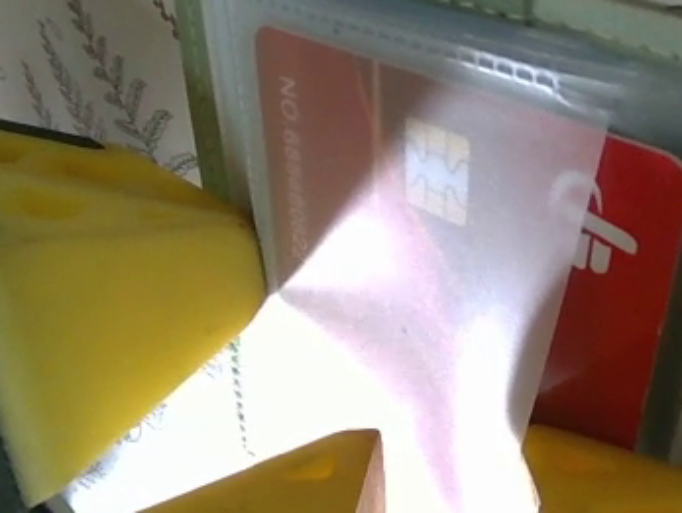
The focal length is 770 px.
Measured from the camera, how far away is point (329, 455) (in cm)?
8.5

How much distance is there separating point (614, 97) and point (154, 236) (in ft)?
0.204

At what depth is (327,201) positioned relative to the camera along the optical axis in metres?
0.101

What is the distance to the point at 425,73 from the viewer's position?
8.0 centimetres

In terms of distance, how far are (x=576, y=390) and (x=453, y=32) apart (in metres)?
0.041

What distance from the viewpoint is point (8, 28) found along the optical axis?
172 mm

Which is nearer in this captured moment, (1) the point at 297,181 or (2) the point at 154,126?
(1) the point at 297,181

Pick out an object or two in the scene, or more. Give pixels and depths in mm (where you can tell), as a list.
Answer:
- clear sleeve (464, 270)
- red credit card (622, 270): 73 mm

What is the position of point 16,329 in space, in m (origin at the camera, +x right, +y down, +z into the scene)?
(-0.037, 0.008, 0.094)

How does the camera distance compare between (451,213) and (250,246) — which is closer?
(451,213)

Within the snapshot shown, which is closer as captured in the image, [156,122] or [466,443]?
[466,443]

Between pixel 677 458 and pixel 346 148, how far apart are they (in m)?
0.051

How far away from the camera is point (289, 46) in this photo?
93 mm

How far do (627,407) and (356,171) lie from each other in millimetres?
41

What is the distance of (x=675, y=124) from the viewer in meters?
0.064

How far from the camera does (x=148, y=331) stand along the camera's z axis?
0.106 metres

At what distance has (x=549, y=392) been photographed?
0.088 metres

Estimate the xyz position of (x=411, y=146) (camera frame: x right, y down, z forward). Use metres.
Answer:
(0.008, -0.012, 0.086)
